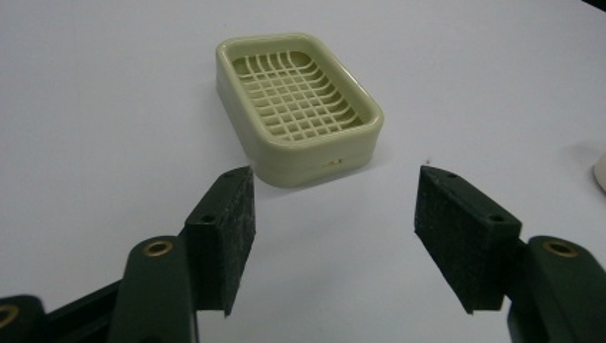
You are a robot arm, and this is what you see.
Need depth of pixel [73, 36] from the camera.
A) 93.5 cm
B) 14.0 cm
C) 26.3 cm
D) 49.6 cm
C) 26.3 cm
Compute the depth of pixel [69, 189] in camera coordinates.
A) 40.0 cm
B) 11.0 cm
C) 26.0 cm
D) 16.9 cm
D) 16.9 cm
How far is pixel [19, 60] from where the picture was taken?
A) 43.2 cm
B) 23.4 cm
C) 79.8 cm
B) 23.4 cm
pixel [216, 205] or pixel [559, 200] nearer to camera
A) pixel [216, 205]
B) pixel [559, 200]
A) pixel [216, 205]
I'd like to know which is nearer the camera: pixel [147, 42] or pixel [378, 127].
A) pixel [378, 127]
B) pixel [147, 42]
A) pixel [378, 127]
